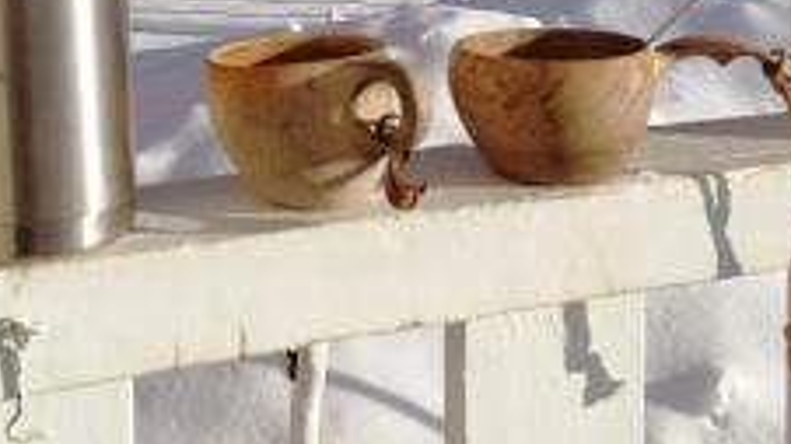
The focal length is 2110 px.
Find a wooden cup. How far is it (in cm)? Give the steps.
Position in the image: (565, 96)
Edge pixels: (460, 113), (761, 54)
Apparent size = sqrt((761 - 460)^2 + (113 - 54)^2) = 307 px
Real size: about 14.3 cm
Depth = focal length * real size / apparent size = 2110 * 14.3 / 307 = 98.3 cm
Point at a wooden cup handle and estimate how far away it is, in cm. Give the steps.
Position in the image: (393, 127)
Edge pixels: (383, 57), (411, 208)
Apparent size = sqrt((411 - 383)^2 + (208 - 57)^2) = 154 px
Real size: about 6.9 cm
Depth = focal length * real size / apparent size = 2110 * 6.9 / 154 = 94.5 cm
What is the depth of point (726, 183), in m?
1.010
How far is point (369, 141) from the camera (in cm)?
96.0
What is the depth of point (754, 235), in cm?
101.9
